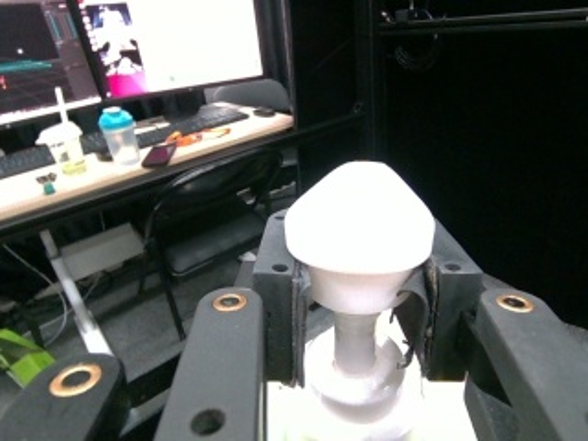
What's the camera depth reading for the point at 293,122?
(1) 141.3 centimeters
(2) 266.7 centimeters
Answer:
(1)
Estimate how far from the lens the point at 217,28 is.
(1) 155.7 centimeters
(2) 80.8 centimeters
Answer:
(1)
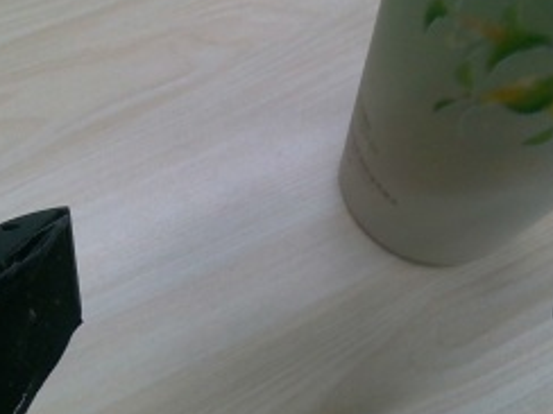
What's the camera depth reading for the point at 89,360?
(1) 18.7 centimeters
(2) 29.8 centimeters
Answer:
(1)
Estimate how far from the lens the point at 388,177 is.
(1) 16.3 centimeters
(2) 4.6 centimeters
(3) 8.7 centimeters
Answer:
(1)
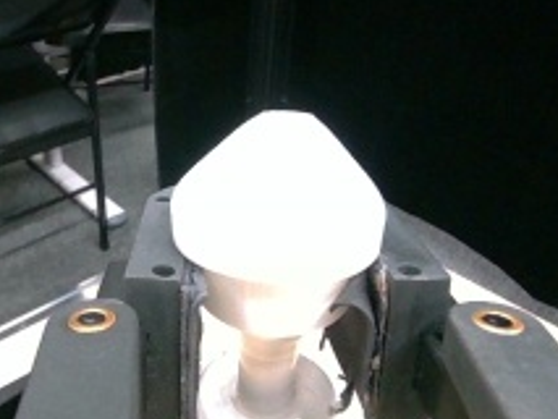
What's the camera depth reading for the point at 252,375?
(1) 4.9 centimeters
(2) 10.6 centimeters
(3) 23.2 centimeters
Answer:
(2)
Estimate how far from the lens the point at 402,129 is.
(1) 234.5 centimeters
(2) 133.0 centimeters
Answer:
(2)
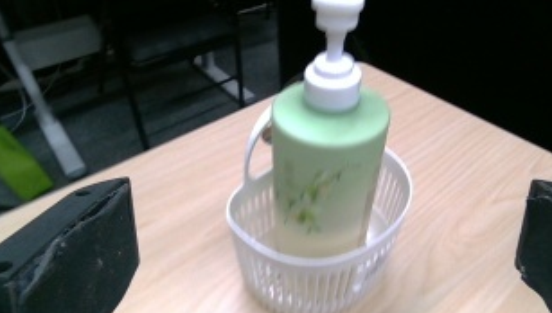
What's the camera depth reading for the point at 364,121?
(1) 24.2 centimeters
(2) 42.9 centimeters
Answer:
(1)
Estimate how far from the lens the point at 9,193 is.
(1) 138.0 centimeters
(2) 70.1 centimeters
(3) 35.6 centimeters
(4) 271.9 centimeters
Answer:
(1)
